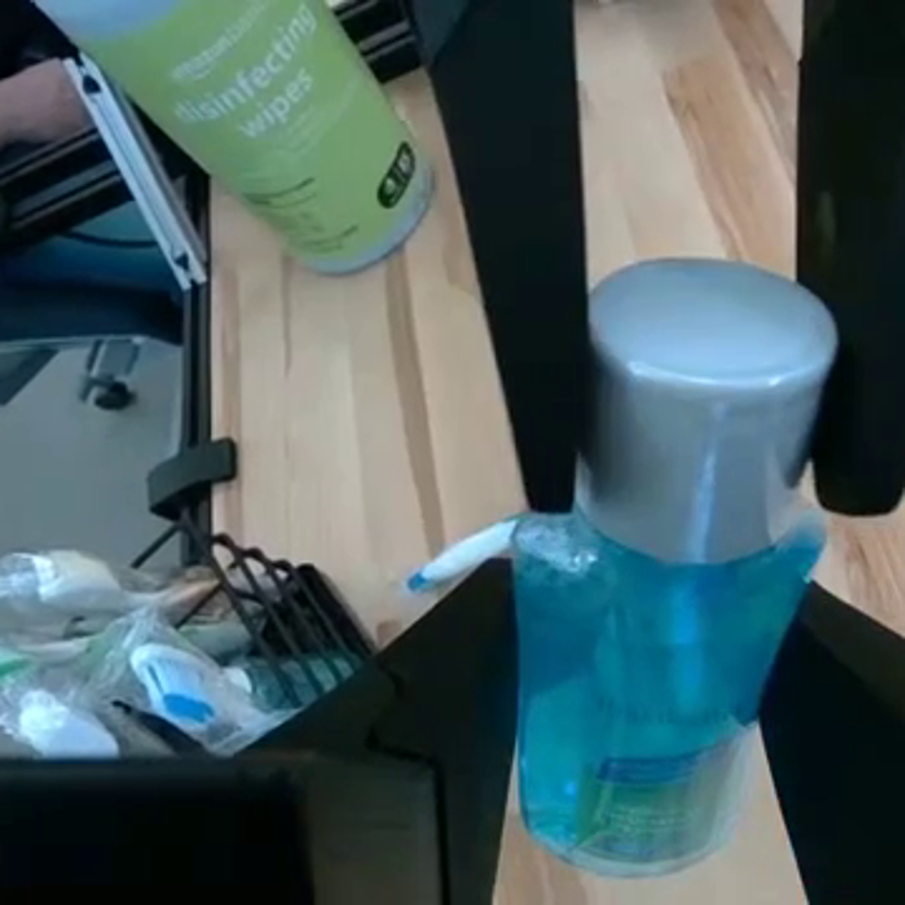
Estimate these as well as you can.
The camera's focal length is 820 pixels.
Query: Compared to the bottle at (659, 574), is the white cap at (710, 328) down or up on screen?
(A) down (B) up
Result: B
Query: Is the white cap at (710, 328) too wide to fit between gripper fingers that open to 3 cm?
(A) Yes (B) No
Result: B
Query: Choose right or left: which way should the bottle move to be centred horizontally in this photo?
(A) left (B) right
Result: A
